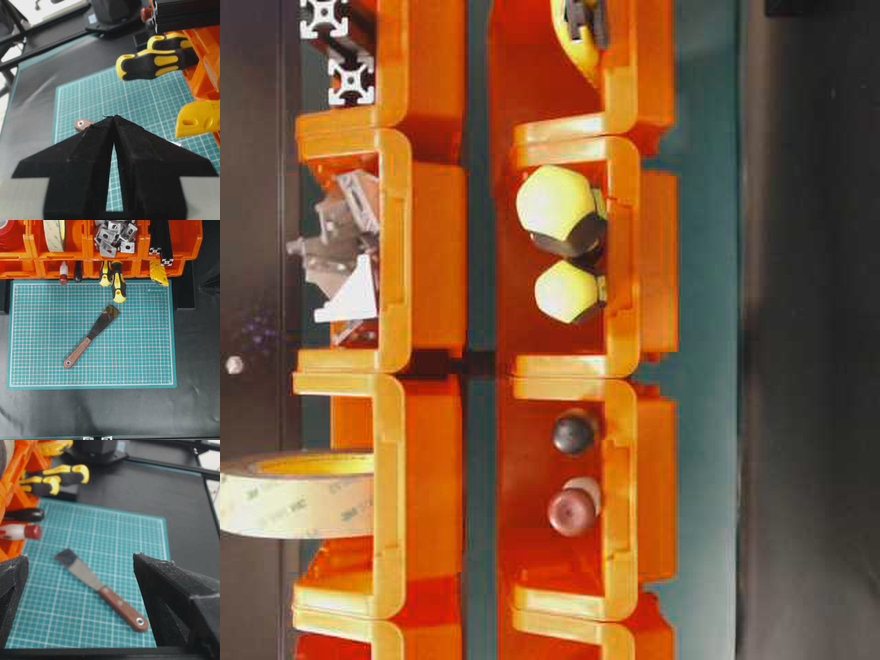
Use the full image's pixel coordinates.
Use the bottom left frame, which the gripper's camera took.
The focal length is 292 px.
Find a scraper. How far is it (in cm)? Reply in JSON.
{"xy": [99, 587], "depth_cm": 51.3}
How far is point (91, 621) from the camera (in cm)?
47.1
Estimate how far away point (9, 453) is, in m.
0.32
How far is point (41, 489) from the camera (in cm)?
40.5
